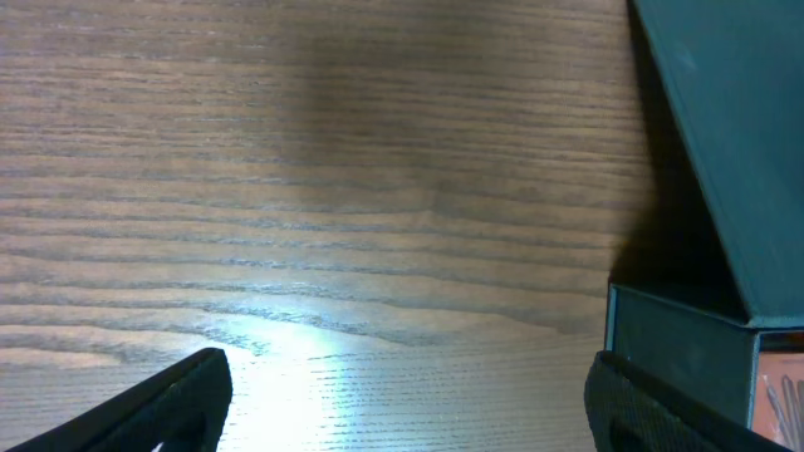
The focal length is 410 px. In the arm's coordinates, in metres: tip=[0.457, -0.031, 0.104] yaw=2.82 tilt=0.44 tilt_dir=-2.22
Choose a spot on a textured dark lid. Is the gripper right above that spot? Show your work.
Textured dark lid: pixel (726, 43)
Going straight down, the gripper lands at: (370, 283)
Offset right in the picture ≈ 0.175 m
Offset up in the picture ≈ 0.120 m
Picture right, in the arm's axes = (cos(yaw), sin(yaw)) = (cos(2.82), sin(2.82)) = (-0.949, 0.316)
Picture up, in the arm's axes = (-sin(yaw), cos(yaw)) = (-0.316, -0.949)
Move = offset right × picture right + offset up × picture up = 0.175 × (-0.949, 0.316) + 0.120 × (-0.316, -0.949) = (-0.204, -0.059) m
Goal = tip + move = (0.457, -0.031) + (-0.204, -0.059) = (0.253, -0.090) m
Distance to move = √((-0.204)² + (-0.059)²) = 0.212 m
Lined up (within 0.02 m)? 0.212 ≥ 0.02, so no
